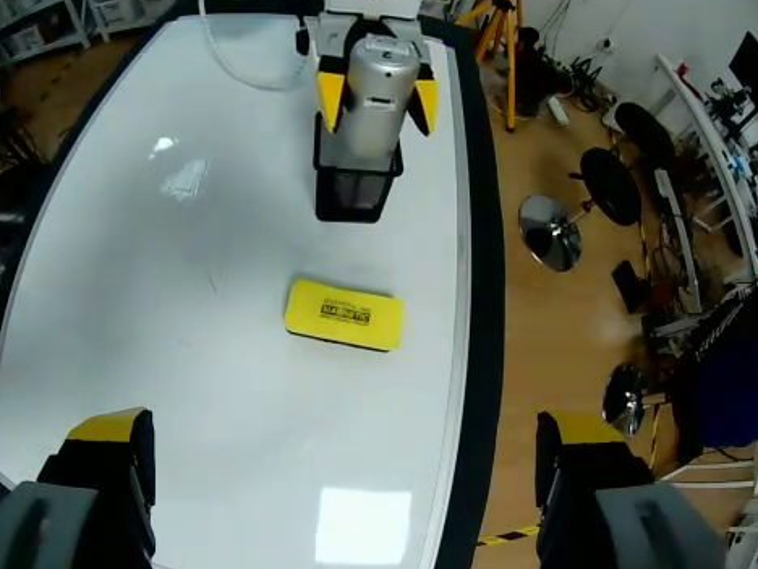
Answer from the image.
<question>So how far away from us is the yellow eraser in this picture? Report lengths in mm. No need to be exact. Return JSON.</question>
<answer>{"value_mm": 314}</answer>
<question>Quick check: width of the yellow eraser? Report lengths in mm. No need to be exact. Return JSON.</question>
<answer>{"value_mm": 50}</answer>
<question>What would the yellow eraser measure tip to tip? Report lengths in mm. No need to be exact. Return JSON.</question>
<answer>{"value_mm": 106}</answer>
